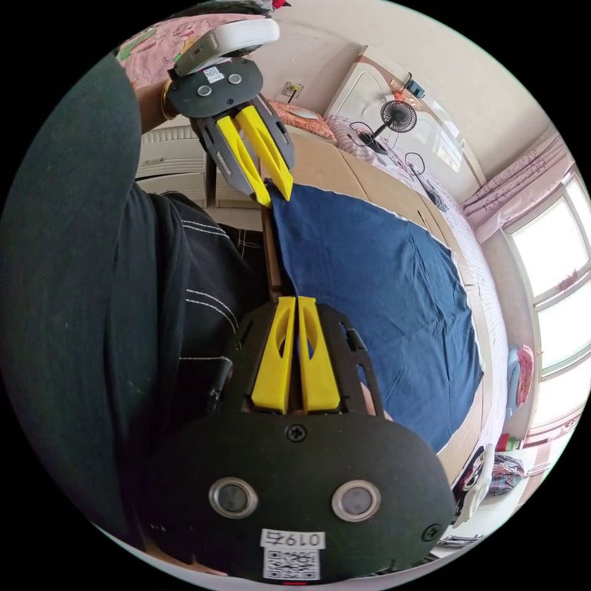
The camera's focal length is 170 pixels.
Q1. Let me check the distance from the surface at (450, 313) to the surface at (414, 389). Measure in inches. Number only.
A1. 13.0

Q2. Does the surface at (450, 313) lie beyond 7.1 in of the camera? (yes/no)
A2. yes

Q3. Is it the case that the surface at (361, 183) is closer to the camera than the surface at (354, 306)? (yes/no)
A3. no

Q4. Does the gap between the lens and the surface at (169, 292) exceed 4 in? (yes/no)
A4. yes

Q5. Which one is farther, camera-wise: the surface at (178, 359) or the surface at (335, 257)?
A5. surface at (335, 257)

